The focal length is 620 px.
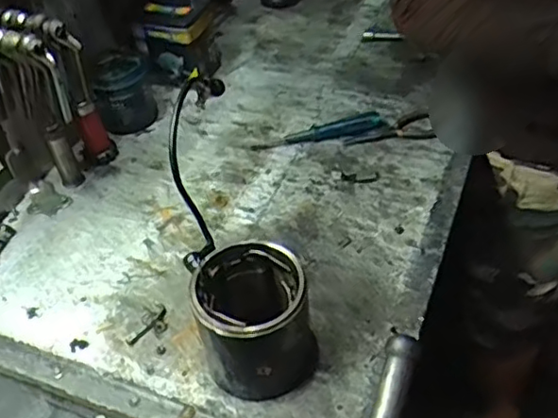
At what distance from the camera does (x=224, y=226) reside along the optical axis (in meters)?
0.839

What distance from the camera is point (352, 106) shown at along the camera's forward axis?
1005mm

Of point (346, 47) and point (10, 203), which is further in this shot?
point (346, 47)

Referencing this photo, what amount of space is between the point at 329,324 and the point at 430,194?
255 mm

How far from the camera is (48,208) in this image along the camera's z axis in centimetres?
88.8

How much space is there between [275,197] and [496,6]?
40.7 cm

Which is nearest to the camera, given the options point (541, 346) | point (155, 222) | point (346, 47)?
point (155, 222)

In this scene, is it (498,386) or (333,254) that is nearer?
(333,254)

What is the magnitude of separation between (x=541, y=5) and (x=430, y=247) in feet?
1.046

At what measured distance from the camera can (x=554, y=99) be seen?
0.840 metres

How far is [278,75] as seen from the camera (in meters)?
1.136

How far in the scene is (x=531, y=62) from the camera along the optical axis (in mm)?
843

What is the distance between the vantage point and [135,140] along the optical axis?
996 millimetres

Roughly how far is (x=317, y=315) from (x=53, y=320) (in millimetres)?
319

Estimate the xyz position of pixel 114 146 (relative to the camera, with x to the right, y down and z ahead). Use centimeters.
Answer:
(-25.6, -9.7, 96.8)

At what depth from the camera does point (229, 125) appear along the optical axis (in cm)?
100.0

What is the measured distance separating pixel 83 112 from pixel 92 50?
125mm

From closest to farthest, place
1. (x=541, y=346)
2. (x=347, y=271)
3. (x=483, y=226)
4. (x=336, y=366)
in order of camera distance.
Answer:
(x=336, y=366)
(x=347, y=271)
(x=483, y=226)
(x=541, y=346)

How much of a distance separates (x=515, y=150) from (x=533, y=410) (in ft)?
2.547

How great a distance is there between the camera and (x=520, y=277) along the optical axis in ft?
3.360

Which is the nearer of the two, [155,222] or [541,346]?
[155,222]

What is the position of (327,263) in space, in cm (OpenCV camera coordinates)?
(6.0, 6.9, 78.3)

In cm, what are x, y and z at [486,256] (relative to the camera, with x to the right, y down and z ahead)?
(34.0, 7.7, 102.5)
